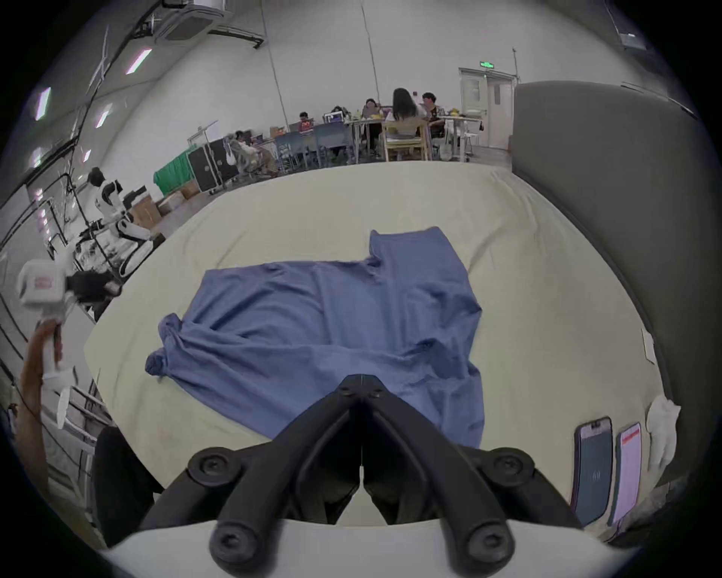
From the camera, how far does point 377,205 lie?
639 millimetres

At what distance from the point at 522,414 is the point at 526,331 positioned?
0.14 m

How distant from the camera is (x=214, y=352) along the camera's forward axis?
0.32m

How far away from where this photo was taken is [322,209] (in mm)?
680

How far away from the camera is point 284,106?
4.22 meters

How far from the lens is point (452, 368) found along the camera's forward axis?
0.25 meters

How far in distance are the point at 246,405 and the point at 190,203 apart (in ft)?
23.58

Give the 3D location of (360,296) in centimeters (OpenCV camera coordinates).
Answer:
(-0.1, 1.3, 36.3)

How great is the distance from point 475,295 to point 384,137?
286.9 cm

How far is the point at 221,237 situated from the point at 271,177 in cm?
381.9

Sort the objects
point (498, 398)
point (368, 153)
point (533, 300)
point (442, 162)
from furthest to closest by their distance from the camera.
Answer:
point (368, 153), point (442, 162), point (533, 300), point (498, 398)

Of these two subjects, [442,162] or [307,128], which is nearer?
[442,162]

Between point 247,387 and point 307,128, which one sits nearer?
point 247,387

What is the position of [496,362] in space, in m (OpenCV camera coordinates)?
(0.188, 0.102, 0.249)

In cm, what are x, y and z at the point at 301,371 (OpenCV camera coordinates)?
(-8.4, 11.6, 28.0)

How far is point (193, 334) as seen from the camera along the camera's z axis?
349mm

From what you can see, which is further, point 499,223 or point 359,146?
point 359,146

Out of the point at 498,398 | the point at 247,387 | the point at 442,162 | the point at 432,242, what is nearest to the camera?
the point at 498,398

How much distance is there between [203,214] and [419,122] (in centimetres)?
253.2

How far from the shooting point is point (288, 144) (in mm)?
2891

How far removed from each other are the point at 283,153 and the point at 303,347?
3.88 metres

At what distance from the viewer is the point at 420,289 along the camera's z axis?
34.9 cm

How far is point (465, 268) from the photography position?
38.9cm
